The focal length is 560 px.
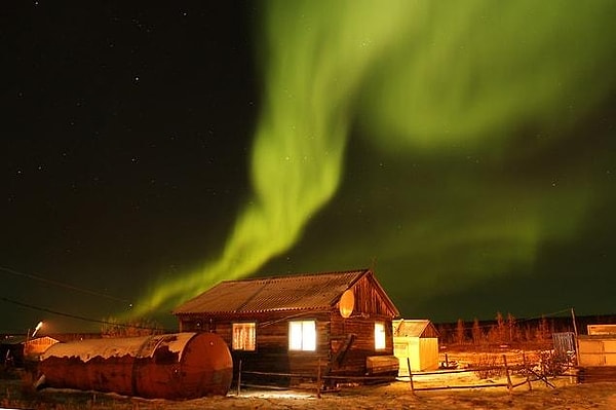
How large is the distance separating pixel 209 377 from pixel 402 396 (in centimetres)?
806

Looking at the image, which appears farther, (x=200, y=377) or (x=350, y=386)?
(x=350, y=386)

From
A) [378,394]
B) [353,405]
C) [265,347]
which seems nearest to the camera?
[353,405]

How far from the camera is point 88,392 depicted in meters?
24.0

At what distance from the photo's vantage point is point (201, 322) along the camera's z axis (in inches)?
1261

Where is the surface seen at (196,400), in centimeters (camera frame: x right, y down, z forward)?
(-439, 769, 2191)

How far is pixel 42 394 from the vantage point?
963 inches

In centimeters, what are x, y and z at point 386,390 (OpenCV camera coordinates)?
(368, 870, 2603)

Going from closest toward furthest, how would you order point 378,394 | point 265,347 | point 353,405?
point 353,405
point 378,394
point 265,347

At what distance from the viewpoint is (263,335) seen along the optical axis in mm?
29609

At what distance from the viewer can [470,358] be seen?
163 feet

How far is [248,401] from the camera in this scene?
71.4 ft

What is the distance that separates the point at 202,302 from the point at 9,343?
31977 mm

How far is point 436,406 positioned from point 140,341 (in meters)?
12.5

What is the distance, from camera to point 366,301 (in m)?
31.6

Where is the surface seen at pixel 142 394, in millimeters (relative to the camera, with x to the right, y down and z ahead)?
(-6708, 7643, 22484)

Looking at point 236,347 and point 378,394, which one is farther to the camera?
point 236,347

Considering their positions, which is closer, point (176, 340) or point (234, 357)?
point (176, 340)

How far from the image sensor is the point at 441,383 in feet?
94.6

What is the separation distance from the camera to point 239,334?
30.6m

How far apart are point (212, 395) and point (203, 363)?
149 cm

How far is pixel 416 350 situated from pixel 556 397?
17.0 meters

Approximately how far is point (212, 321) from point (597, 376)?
66.2ft
